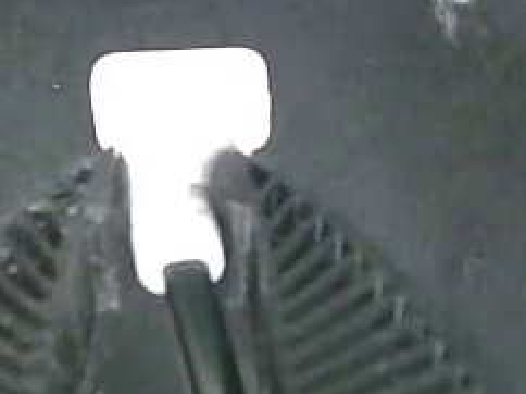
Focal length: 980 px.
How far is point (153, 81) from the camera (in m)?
0.138
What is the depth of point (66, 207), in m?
0.119
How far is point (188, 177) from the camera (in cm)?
13.5
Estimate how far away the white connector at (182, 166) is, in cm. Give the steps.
True size: about 2.9 cm
Edges: (178, 51), (187, 260)
Apparent size = sqrt((187 - 178)^2 + (260 - 51)^2) = 209 px
Depth = focal length * true size / apparent size = 980 * 2.9 / 209 = 13.6 cm
